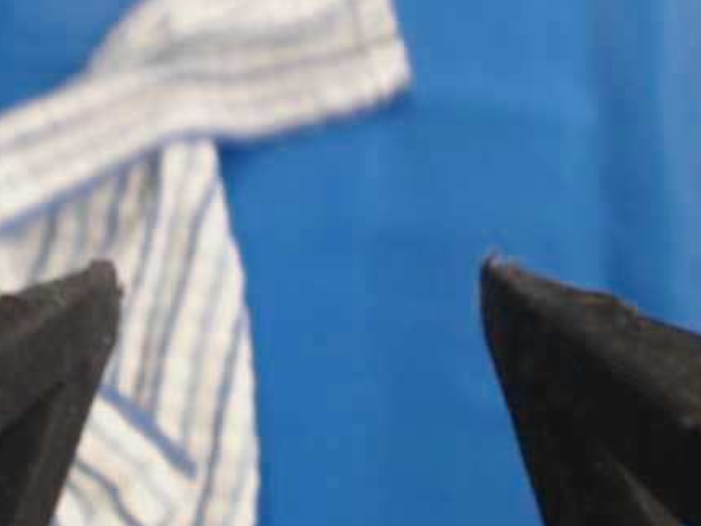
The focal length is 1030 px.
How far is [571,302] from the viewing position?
137 mm

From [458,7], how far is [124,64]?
160 mm

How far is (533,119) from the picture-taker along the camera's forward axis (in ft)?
1.536

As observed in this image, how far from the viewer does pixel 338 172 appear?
1.470 ft

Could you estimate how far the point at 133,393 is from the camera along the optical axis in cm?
37.4

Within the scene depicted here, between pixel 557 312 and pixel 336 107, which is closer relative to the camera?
pixel 557 312

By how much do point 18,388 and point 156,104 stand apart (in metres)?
0.333

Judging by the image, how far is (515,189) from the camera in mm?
452

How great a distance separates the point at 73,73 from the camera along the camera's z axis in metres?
0.462

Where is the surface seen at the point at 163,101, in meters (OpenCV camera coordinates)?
(-0.081, -0.070, 0.444)

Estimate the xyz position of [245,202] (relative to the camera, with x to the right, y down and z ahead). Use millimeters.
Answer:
(-45, -26, 438)

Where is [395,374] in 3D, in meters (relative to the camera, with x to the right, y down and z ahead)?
(0.018, 0.044, 0.410)

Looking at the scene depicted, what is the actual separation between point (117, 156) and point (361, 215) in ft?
0.349

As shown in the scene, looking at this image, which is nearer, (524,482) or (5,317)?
(5,317)

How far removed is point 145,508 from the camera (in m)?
0.354

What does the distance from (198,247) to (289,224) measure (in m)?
0.044

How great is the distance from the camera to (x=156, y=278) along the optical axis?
398mm

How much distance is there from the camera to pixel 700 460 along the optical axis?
92 mm

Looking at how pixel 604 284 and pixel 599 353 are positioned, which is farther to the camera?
pixel 604 284

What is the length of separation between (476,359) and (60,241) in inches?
6.95
